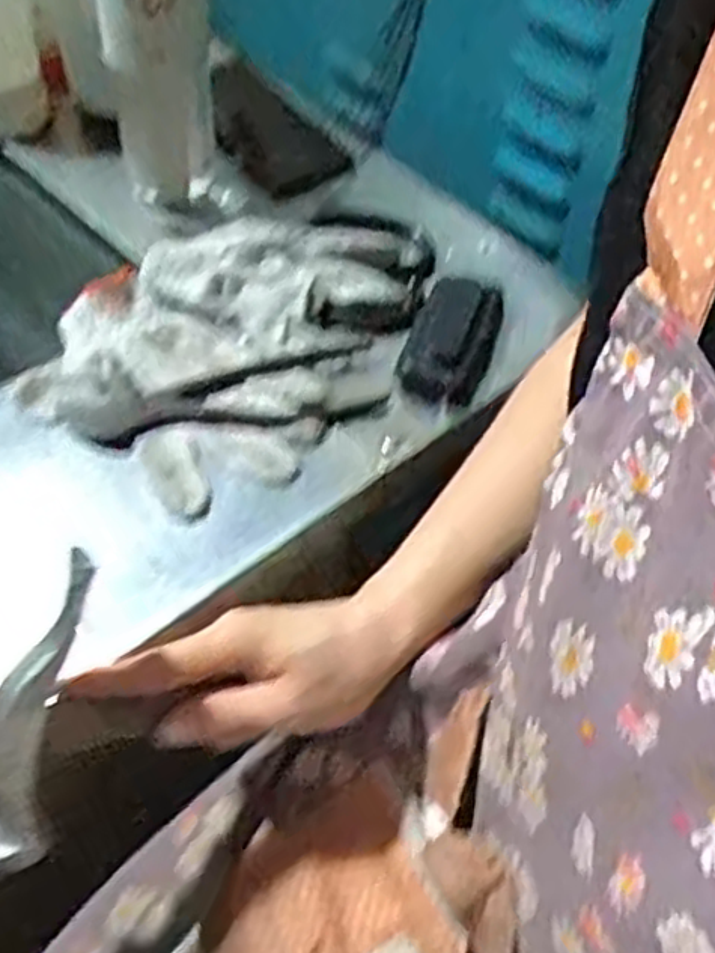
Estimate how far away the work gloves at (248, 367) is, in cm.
61.5
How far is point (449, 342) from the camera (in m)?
0.609
